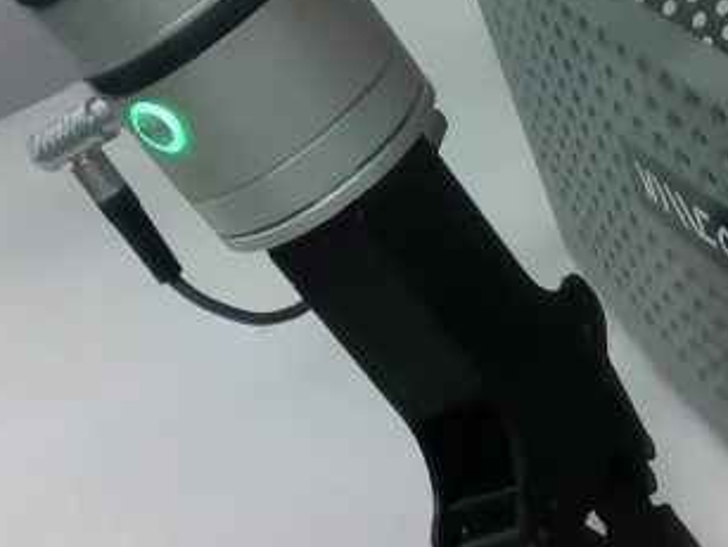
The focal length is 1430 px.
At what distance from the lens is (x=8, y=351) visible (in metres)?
0.589

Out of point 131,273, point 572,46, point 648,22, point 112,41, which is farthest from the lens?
point 131,273

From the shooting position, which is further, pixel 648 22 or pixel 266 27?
pixel 648 22

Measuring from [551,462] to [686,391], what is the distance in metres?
0.119

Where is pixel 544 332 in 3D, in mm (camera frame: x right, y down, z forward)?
(38, 13, 306)

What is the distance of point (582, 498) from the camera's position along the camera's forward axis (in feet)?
1.031

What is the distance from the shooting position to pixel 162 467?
49.8 cm

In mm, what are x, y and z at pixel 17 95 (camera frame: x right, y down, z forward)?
(-213, -110, 885)

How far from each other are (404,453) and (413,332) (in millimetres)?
171

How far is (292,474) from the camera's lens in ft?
1.546

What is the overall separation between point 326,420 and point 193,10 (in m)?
0.249

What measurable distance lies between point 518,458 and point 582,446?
18 millimetres

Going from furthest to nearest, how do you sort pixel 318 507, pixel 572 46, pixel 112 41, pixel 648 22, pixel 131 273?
pixel 131 273 > pixel 318 507 > pixel 572 46 > pixel 648 22 > pixel 112 41

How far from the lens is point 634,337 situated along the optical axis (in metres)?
0.443

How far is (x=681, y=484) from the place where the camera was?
411 millimetres

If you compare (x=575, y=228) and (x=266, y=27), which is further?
(x=575, y=228)

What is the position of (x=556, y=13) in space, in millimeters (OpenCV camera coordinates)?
(48, -66, 358)

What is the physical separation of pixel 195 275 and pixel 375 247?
308mm

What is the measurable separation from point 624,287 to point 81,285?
27.0cm

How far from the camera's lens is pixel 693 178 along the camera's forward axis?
1.051 feet

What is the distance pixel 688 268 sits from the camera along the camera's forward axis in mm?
353

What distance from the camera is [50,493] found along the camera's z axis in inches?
20.00
